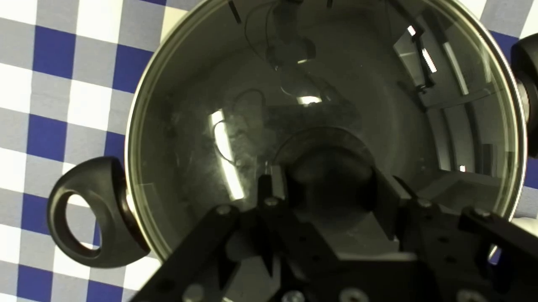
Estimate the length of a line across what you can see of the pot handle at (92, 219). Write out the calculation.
True size ≈ 7.6 cm
Opposite edges: (75, 166), (108, 267)
Apparent size = √((108 − 75)² + (267 − 166)²) = 106 px
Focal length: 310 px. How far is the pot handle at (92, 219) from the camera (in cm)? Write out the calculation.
Distance from the camera = focal length × true size ÷ apparent size = 310 × 7.6 ÷ 106 = 22.2 cm
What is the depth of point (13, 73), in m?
0.30
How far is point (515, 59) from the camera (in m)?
0.20
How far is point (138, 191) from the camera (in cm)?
20.3
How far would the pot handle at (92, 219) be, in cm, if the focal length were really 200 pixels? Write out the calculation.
Distance from the camera = focal length × true size ÷ apparent size = 200 × 7.6 ÷ 106 = 14.3 cm
